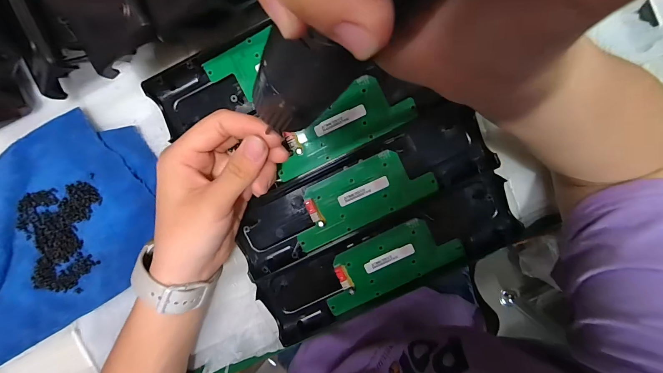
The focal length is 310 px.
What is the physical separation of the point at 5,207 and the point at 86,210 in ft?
0.242

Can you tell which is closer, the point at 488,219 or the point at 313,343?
the point at 488,219

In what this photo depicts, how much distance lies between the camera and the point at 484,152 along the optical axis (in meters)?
0.278

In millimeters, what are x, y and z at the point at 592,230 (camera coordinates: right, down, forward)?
(185, 32, 217)

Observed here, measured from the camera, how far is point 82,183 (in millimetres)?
292

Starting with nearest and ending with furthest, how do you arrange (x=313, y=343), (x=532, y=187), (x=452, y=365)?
(x=452, y=365), (x=532, y=187), (x=313, y=343)

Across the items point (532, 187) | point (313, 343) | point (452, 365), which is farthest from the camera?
point (313, 343)

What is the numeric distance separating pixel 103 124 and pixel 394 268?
0.310 meters

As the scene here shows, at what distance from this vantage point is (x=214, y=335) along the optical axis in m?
0.309

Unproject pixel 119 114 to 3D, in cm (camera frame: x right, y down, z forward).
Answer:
(-20.3, -6.9, 29.1)

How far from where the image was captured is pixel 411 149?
28.7 centimetres

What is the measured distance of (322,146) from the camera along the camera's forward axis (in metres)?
0.281

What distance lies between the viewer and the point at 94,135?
27.7 centimetres

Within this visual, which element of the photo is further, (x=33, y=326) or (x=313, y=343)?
(x=313, y=343)

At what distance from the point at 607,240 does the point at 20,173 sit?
1.611 feet

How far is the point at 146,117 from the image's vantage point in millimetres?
293

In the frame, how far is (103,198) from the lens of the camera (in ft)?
0.960

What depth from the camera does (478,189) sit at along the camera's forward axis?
0.288 meters

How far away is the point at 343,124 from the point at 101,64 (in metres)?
0.192

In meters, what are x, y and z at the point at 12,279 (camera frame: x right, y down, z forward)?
(-0.312, 0.091, 0.299)

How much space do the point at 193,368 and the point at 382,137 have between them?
0.303 metres

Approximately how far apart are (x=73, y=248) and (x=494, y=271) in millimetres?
1202

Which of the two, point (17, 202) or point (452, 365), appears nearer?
point (452, 365)
